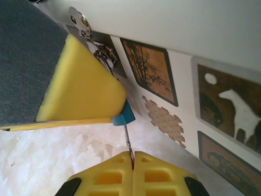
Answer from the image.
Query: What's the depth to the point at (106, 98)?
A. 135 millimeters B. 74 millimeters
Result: B
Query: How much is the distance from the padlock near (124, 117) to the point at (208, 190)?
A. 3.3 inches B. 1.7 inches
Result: A
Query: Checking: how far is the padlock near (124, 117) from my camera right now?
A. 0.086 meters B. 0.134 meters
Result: A
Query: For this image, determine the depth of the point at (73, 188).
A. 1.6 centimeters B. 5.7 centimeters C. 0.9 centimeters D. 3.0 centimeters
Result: B
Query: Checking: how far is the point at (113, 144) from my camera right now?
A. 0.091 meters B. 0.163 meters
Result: B
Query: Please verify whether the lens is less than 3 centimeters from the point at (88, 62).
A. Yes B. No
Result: B
